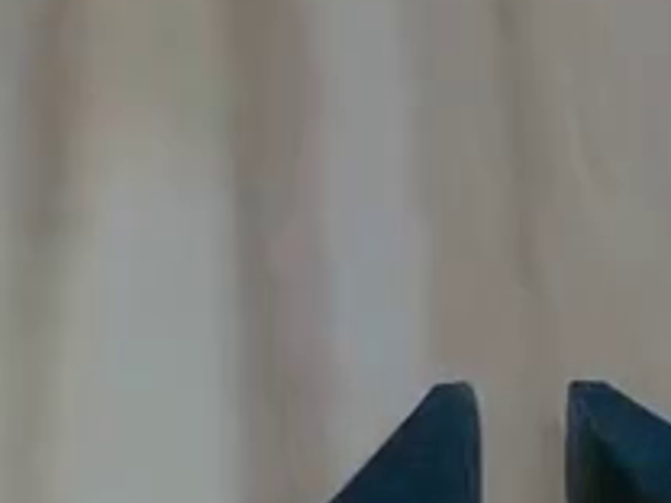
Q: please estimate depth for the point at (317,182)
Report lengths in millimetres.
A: The depth is 259 mm.
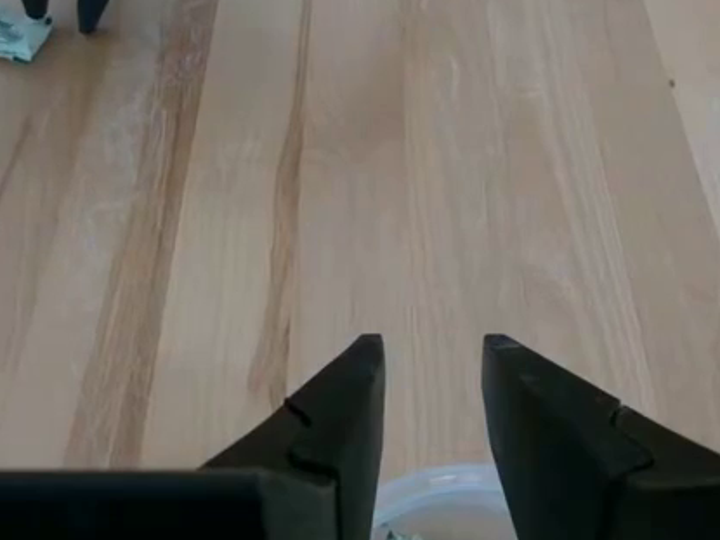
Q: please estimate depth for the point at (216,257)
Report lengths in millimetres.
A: The depth is 230 mm.
